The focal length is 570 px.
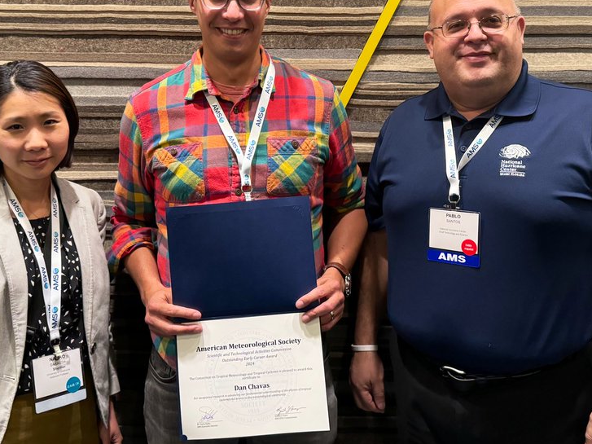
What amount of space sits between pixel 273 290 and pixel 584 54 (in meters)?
1.44

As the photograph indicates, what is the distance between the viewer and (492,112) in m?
1.47

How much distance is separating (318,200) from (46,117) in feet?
2.46

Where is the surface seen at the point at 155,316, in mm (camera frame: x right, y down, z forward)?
(-360, 241, 1450)

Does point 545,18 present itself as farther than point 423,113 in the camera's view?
Yes

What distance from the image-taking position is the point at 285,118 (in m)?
1.52

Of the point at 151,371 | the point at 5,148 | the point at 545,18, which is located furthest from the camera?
the point at 545,18

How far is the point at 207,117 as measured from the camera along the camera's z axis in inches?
58.9

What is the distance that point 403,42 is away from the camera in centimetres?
199

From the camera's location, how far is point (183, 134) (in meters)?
1.49

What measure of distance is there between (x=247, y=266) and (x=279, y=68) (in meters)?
0.58

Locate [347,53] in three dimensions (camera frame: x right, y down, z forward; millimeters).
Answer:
(179, -593, 1981)

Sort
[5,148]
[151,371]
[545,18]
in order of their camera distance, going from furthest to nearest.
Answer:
[545,18]
[151,371]
[5,148]

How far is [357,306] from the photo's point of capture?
183 centimetres

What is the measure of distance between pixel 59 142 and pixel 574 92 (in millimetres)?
1313

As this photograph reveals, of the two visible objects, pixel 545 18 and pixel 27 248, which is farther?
pixel 545 18

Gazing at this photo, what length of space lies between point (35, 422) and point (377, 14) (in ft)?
5.40

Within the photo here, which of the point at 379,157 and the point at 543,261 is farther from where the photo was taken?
the point at 379,157

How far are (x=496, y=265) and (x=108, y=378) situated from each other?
1.08 m

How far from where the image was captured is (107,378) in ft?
5.21

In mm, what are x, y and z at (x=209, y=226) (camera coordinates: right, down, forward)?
(-212, 9, 1379)

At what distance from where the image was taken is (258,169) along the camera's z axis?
1.49 meters

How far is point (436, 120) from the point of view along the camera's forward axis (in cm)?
154
